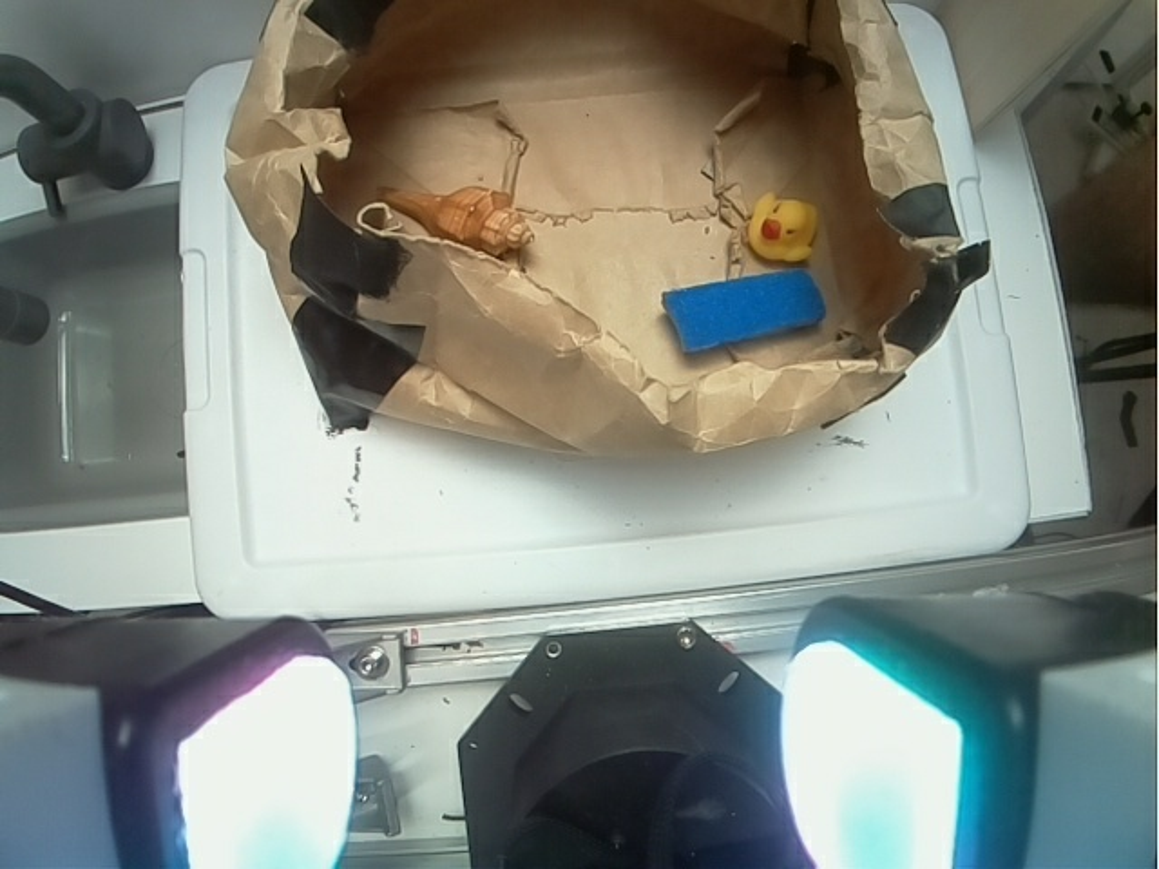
Operator: Give me the width of the blue sponge, please. I need it in mm. Reply in plain English.
Robot: Maybe 27 mm.
Operator: What does the blue sponge measure lengthwise in mm? Reply in plain English.
Robot: around 70 mm
Operator: depth from camera for the blue sponge
I need it in mm. Reply in plain English.
Robot: Maybe 276 mm.
